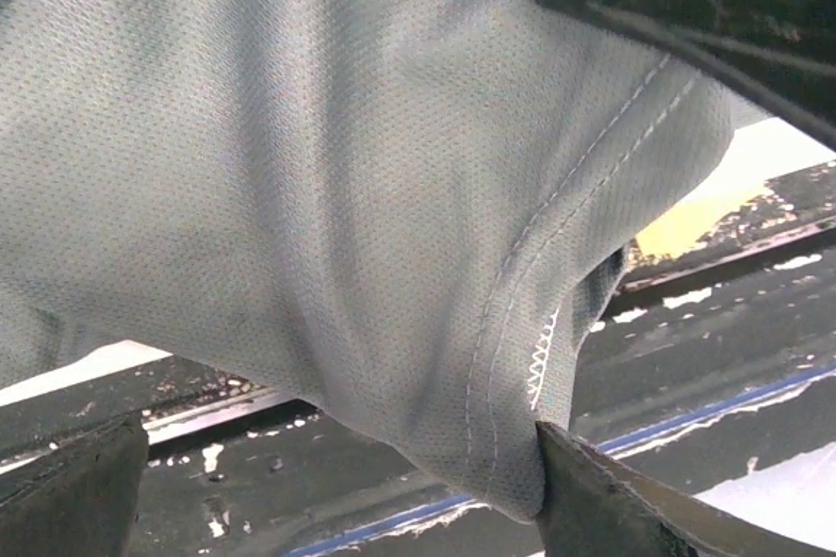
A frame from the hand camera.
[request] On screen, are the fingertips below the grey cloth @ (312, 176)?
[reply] yes
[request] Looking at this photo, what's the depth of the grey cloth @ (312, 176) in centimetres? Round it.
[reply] 13
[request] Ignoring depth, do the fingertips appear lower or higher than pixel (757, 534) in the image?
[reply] higher
